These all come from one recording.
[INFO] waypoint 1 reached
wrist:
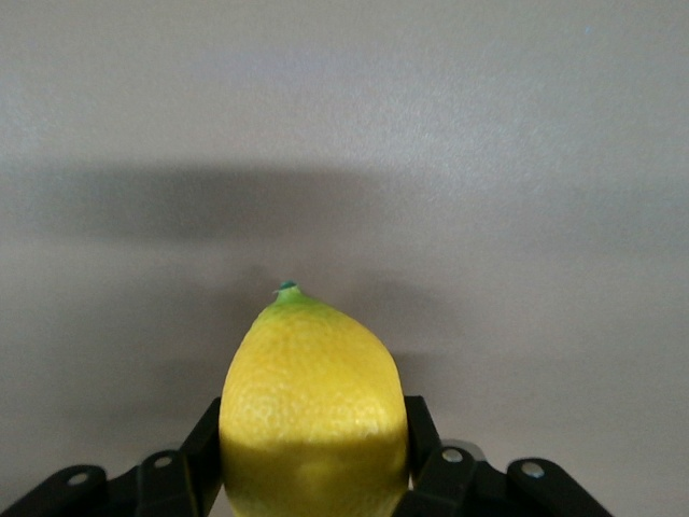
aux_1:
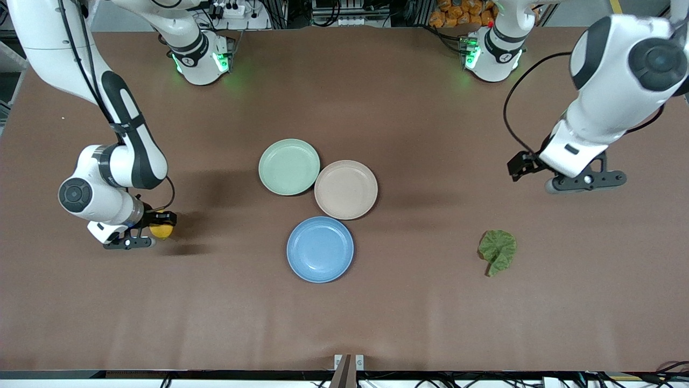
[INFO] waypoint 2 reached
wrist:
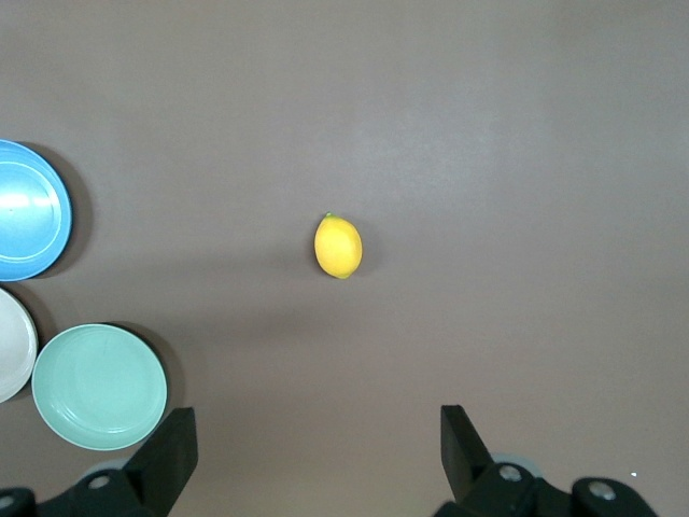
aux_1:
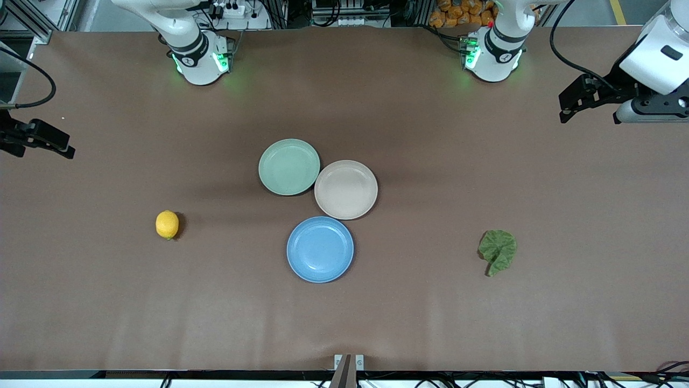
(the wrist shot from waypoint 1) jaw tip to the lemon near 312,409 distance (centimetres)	5
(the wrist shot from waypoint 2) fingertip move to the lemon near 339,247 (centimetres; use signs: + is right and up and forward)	(+0, +3, +40)
